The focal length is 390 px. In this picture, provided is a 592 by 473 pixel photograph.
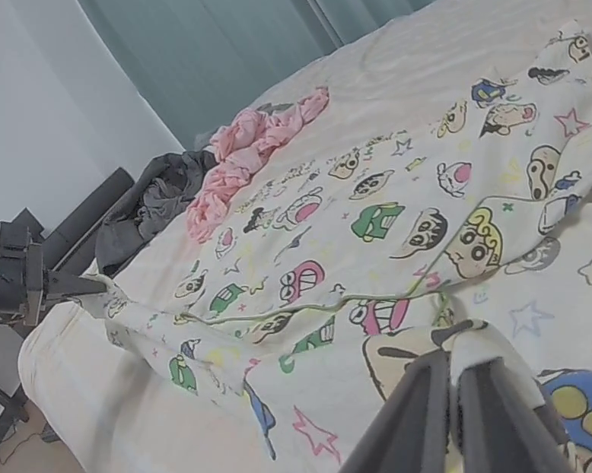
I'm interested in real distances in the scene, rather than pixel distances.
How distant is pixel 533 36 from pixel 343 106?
37.0 centimetres

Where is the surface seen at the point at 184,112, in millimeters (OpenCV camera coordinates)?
(-786, -794, 2682)

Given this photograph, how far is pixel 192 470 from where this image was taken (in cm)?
29.5

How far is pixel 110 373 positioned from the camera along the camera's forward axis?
534 mm

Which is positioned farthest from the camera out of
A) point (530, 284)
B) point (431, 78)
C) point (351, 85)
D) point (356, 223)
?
point (351, 85)

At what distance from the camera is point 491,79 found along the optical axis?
0.36 metres

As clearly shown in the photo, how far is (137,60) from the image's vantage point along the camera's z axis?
2.55 m

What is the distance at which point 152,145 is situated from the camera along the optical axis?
9.364 feet

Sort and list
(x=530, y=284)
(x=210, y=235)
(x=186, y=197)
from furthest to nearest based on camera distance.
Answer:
(x=186, y=197), (x=210, y=235), (x=530, y=284)

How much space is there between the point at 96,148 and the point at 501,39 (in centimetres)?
275.8

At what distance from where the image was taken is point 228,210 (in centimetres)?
70.5

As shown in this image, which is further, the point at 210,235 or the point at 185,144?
the point at 185,144

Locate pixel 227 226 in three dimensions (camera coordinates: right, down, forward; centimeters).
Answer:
(-9.8, -1.2, 59.7)

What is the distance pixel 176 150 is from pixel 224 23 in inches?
45.86

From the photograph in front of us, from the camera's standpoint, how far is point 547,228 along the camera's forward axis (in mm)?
200

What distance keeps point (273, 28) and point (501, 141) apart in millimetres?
1841

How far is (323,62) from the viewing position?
1394 mm

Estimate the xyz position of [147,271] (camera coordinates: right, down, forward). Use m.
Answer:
(-0.281, 0.071, 0.778)

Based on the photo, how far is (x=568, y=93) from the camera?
228mm

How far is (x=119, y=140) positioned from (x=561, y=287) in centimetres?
298.0

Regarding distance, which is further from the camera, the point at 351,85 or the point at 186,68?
the point at 186,68

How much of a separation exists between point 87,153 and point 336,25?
6.248 ft

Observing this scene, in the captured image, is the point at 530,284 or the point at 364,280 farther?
the point at 364,280
